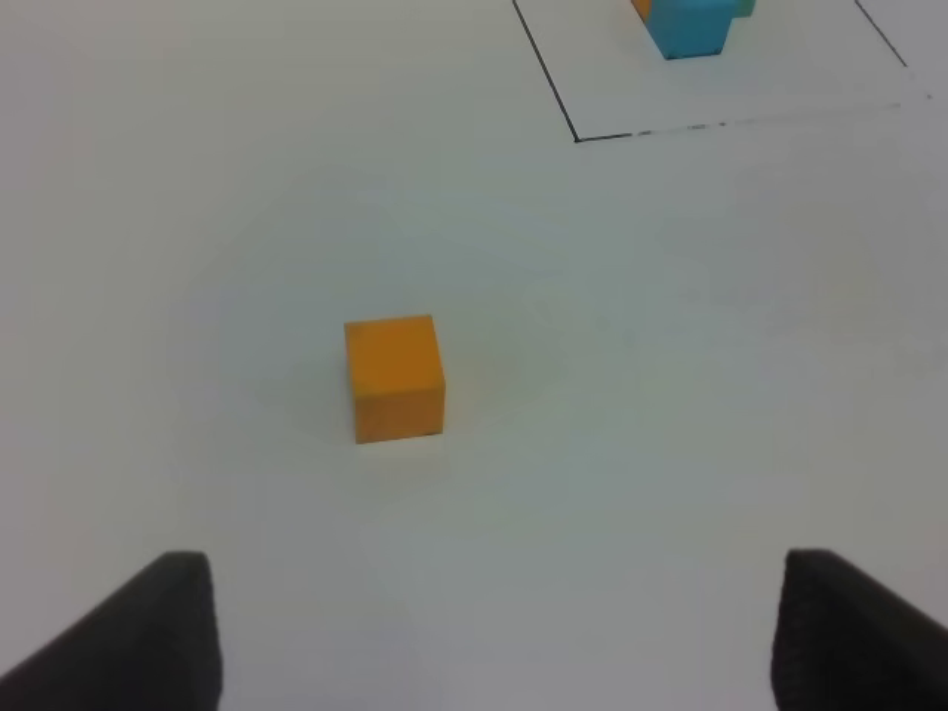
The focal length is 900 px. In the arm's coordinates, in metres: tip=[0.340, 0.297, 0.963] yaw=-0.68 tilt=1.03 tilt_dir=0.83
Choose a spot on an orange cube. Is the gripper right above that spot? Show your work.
Orange cube: pixel (396, 378)
Where the gripper would land: below the image
Gap right in the image ~ -0.017 m
Gap up in the image ~ 0.166 m
Image right, in the arm's axes = (cos(yaw), sin(yaw)) = (cos(-0.68), sin(-0.68)) = (0.778, -0.629)
Image up, in the arm's axes = (-sin(yaw), cos(yaw)) = (0.629, 0.778)
Move = gap right * image right + gap up * image up = -0.017 * (0.778, -0.629) + 0.166 * (0.629, 0.778) = (0.091, 0.140) m
Target = tip + move = (0.340, 0.297) + (0.091, 0.140) = (0.431, 0.437) m
Length of the move = sqrt(0.091**2 + 0.140**2) = 0.167 m
Lined up (within 0.02 m)? 0.167 >= 0.02, so no
